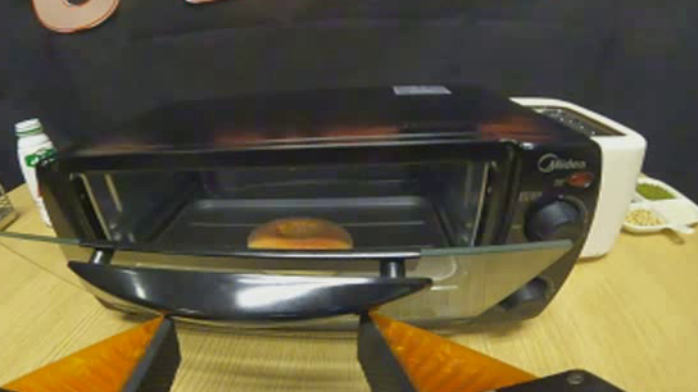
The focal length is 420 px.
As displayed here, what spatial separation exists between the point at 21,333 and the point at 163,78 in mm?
648

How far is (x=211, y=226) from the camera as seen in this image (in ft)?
1.266

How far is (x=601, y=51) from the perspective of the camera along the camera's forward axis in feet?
2.270

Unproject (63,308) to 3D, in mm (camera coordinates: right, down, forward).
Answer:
(-287, 140, 346)

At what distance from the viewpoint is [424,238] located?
0.337m

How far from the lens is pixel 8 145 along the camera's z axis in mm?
863

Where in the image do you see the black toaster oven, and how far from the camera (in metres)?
(332, 194), 0.450 metres

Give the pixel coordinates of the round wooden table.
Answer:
(653, 315)

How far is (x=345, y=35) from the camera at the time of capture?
71.3cm

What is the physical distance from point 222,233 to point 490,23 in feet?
2.095

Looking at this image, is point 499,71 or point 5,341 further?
point 499,71

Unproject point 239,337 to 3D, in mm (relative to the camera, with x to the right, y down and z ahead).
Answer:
(-86, 136, 320)

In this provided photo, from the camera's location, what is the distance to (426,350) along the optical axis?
0.402ft

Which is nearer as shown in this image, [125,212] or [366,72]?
[125,212]

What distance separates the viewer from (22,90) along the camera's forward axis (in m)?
0.791

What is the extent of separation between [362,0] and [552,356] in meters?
0.685

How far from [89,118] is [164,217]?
65.7 cm

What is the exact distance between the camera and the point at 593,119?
0.443 m

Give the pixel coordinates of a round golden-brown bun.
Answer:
[300, 233]

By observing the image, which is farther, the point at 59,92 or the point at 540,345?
the point at 59,92
